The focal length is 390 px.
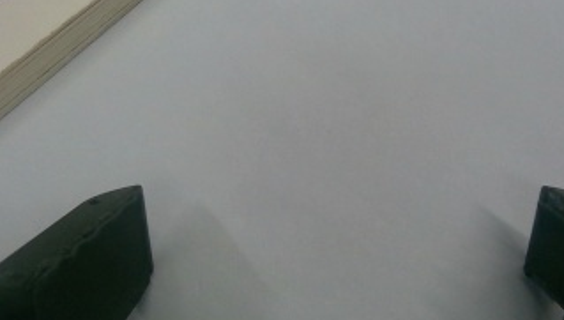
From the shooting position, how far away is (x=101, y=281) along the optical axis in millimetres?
67

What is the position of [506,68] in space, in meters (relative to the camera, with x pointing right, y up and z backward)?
(0.075, 0.031, -0.125)

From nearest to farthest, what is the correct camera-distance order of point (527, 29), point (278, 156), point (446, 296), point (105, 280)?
point (105, 280), point (446, 296), point (278, 156), point (527, 29)

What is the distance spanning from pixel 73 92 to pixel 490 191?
13.0 centimetres

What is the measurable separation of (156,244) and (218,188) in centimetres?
2.2

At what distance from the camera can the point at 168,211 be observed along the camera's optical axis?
105 millimetres

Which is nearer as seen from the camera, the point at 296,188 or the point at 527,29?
the point at 296,188

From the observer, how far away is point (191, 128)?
0.12 meters

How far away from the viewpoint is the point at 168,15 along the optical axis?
0.466 ft

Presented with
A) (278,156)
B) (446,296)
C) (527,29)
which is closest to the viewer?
(446,296)

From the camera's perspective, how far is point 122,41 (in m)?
0.14

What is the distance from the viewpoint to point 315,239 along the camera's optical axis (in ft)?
0.33

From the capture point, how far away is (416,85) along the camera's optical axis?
0.404 ft

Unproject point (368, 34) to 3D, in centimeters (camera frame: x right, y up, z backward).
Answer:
(3.0, 4.4, -13.4)

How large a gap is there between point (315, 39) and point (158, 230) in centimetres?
8.1

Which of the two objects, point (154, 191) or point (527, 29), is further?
point (527, 29)

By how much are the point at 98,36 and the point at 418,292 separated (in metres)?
0.13

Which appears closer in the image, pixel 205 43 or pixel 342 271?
pixel 342 271

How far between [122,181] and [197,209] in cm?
2.4

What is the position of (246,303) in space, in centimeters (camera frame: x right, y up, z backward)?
(-0.9, -3.5, -9.3)

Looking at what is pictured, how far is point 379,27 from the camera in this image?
0.14 meters

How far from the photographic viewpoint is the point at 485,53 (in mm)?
129

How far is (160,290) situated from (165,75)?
69 mm
